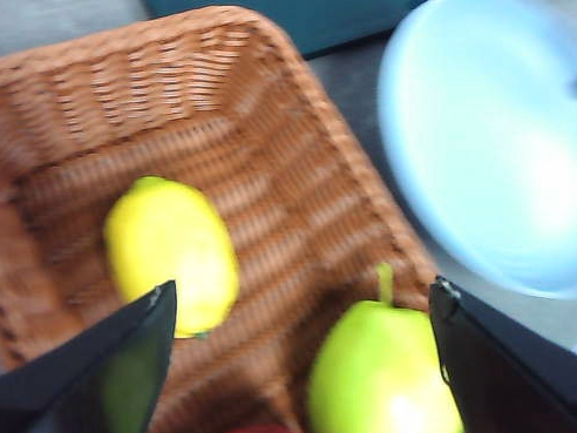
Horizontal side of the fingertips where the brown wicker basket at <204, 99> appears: left
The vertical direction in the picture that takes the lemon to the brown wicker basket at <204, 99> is up.
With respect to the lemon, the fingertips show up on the right side of the frame.
